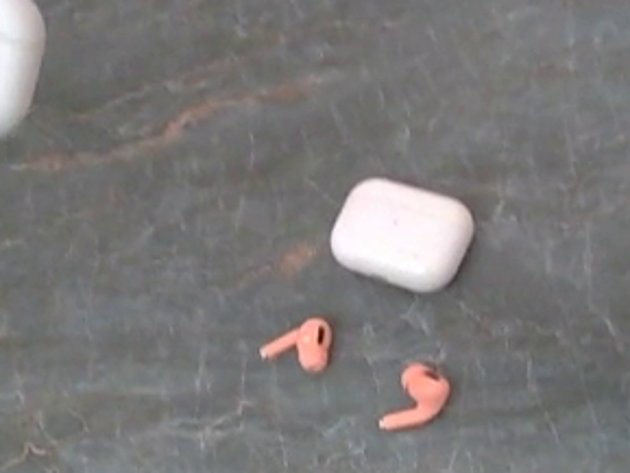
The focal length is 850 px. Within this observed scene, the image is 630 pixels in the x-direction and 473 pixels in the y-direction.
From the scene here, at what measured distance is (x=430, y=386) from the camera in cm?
33.9

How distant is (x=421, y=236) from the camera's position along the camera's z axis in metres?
0.36

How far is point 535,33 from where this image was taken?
42.5cm

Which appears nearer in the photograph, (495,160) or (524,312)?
(524,312)

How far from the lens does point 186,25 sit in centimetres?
49.7

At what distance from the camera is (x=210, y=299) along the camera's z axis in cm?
40.3

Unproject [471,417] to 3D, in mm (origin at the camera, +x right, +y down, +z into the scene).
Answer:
(64, 73, 340)

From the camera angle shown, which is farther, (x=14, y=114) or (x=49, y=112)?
(x=49, y=112)

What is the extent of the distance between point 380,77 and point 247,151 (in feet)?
0.25

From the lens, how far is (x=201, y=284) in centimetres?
40.8

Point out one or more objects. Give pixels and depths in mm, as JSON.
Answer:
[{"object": "loose white case", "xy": [404, 234], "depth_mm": 366}]

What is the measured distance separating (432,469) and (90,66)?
1.019ft

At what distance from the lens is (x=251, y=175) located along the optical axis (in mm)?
431

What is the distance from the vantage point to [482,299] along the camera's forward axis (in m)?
0.36

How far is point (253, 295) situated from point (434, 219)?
0.303 ft

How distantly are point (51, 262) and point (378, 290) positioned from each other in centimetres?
17.5

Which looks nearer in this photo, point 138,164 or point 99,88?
point 138,164

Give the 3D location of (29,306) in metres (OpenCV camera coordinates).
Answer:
(-0.144, 0.036, 0.431)
